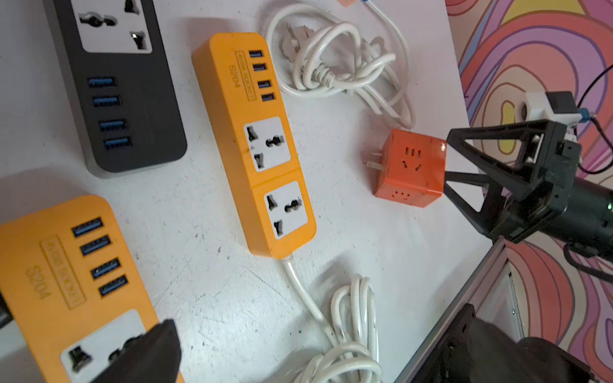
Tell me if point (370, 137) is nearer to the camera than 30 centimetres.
No.
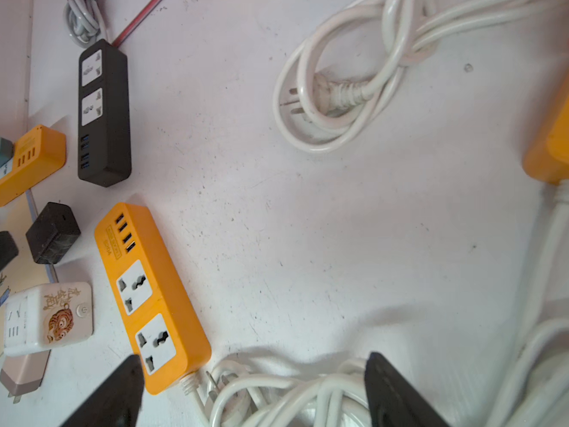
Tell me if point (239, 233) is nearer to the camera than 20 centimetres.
No.
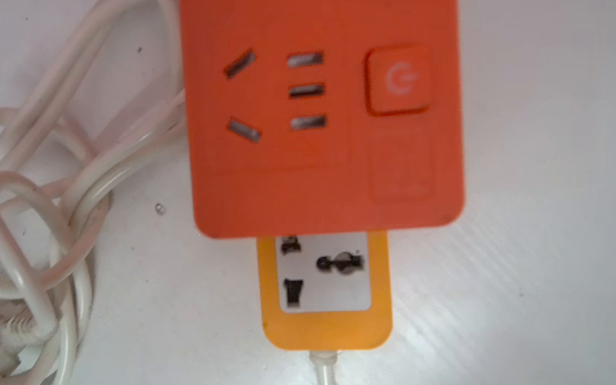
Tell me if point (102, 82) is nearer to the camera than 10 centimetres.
No.
